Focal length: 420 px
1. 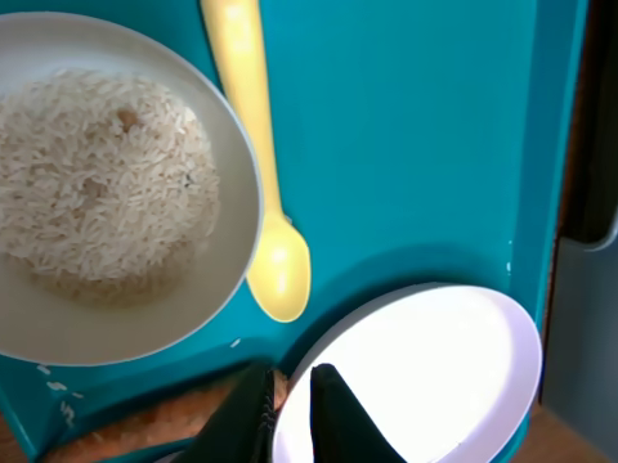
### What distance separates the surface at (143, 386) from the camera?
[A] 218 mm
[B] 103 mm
A

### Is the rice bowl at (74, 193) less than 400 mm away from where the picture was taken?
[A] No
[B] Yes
B

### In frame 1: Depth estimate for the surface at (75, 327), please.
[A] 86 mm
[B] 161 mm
B

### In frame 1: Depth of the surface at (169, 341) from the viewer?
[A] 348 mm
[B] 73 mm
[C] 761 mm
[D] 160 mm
D

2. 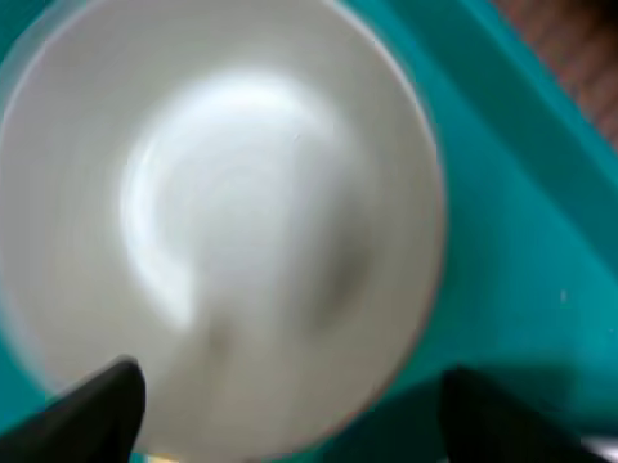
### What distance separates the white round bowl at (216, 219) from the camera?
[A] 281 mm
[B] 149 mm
B

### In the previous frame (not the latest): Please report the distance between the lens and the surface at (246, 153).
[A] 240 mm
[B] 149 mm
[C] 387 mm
B

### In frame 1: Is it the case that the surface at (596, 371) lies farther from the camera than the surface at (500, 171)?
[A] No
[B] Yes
B

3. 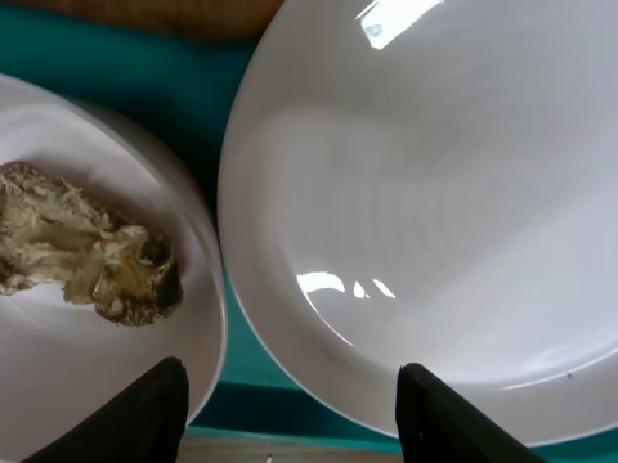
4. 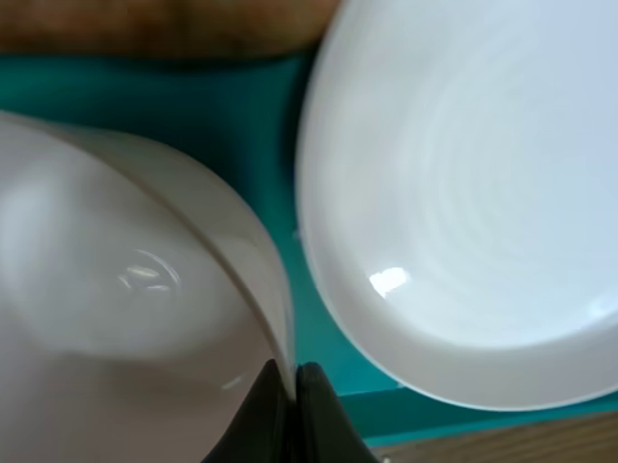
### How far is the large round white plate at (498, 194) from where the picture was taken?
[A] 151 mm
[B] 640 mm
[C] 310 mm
A

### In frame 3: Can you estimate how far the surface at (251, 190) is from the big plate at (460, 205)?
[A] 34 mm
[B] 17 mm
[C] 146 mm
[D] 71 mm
D

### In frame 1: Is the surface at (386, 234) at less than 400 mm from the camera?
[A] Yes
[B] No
A

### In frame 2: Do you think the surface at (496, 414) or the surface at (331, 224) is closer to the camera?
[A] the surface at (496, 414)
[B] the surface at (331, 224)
A

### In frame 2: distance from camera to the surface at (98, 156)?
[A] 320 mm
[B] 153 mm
B

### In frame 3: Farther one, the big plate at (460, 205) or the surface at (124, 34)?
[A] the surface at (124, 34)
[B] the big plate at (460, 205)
B

